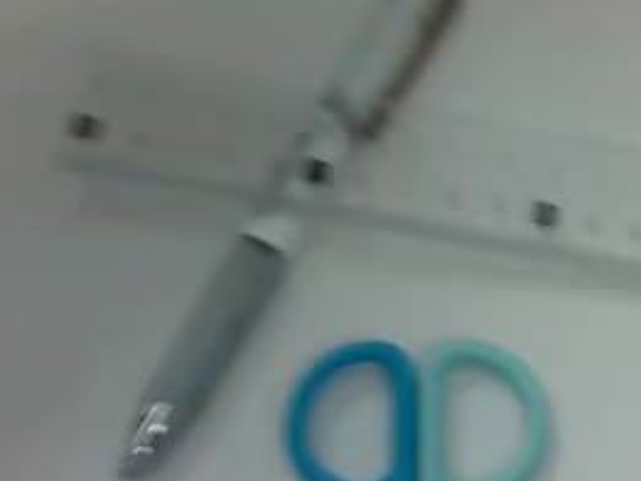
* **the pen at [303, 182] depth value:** 31.7 cm
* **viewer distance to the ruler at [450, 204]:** 31.6 cm
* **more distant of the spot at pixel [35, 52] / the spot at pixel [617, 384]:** The spot at pixel [35, 52]
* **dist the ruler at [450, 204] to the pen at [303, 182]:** 3.1 cm
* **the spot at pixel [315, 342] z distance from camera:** 31.4 cm
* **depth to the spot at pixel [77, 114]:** 32.6 cm
